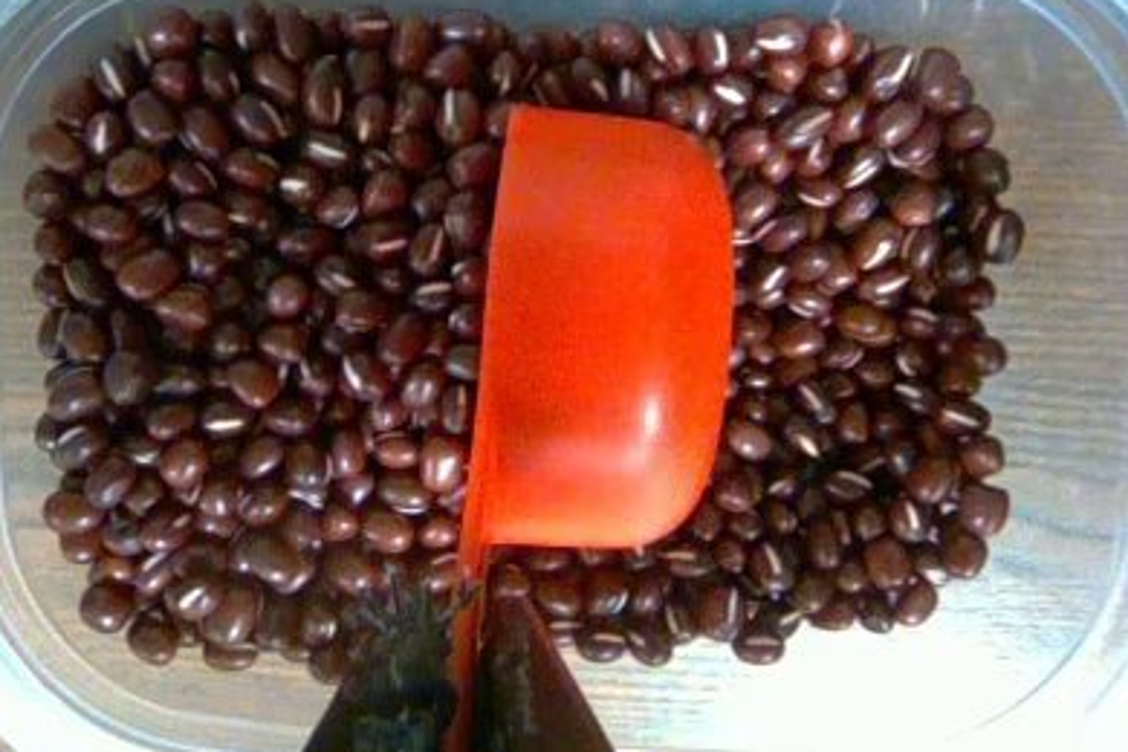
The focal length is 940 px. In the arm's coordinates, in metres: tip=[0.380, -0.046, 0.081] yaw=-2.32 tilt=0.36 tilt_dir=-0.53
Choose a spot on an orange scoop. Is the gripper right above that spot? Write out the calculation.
Orange scoop: at (608, 302)
Going straight down, the gripper lands at: (514, 437)
Gap right in the picture ≈ 0.014 m
Gap up in the picture ≈ 0.033 m
Picture right, in the arm's axes = (cos(yaw), sin(yaw)) = (cos(-2.32), sin(-2.32)) = (-0.681, -0.732)
Picture up, in the arm's axes = (-sin(yaw), cos(yaw)) = (0.732, -0.681)
Move = gap right × picture right + gap up × picture up = 0.014 × (-0.681, -0.732) + 0.033 × (0.732, -0.681) = (0.015, -0.033) m
New position = tip + move = (0.380, -0.046) + (0.015, -0.033) = (0.395, -0.079) m
Distance to move = √(0.015² + (-0.033)²) = 0.036 m
Lined up (within 0.02 m)? 0.036 ≥ 0.02, so no
